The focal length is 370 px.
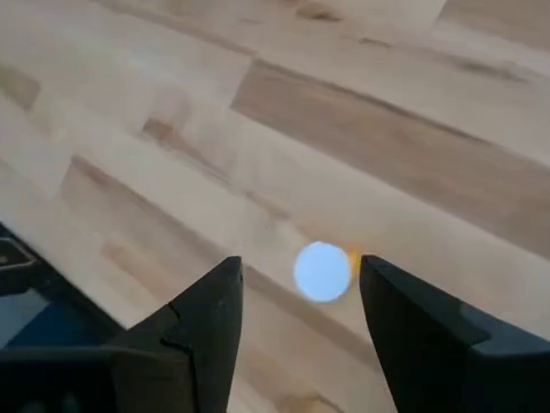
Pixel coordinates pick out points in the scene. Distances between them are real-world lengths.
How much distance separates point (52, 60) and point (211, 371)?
0.364 meters

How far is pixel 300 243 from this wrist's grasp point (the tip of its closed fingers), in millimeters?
130

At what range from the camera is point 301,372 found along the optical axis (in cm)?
23.3

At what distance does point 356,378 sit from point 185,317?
0.186 metres

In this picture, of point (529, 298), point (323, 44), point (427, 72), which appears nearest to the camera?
point (529, 298)

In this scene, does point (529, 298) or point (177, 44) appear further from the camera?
point (177, 44)

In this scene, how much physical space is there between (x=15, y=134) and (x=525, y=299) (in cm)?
42.1

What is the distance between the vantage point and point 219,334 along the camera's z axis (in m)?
0.075

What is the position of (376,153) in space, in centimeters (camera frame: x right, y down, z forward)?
(6.2, -3.2, 22.6)

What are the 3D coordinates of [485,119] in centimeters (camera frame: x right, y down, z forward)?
(11.7, -4.8, 20.6)

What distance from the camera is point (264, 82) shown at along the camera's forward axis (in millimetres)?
256

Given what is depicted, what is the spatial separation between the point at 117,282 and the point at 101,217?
5.5 centimetres

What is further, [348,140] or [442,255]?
[348,140]

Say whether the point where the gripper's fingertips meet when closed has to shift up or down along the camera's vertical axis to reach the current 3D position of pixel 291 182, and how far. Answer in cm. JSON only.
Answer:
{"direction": "up", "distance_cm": 3.4}

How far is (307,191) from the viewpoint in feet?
0.787

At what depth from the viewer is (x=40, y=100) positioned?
33.5cm

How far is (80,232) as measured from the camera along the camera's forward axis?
1.006 ft

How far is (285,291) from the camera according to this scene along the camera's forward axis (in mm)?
240

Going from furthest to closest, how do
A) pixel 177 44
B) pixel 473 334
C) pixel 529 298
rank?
pixel 177 44 → pixel 529 298 → pixel 473 334

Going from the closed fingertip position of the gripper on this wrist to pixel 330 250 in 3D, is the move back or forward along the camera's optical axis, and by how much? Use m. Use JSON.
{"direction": "forward", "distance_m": 0.062}

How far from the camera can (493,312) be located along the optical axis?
199 millimetres

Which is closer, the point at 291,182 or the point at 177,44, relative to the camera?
the point at 291,182

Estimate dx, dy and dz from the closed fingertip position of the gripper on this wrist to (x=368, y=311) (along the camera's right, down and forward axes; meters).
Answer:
(0.015, 0.009, -0.011)

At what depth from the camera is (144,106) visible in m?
0.291

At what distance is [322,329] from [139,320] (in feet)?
0.466

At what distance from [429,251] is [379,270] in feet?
0.439

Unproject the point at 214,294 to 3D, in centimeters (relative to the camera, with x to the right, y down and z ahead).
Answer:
(-1.3, 1.9, 7.9)
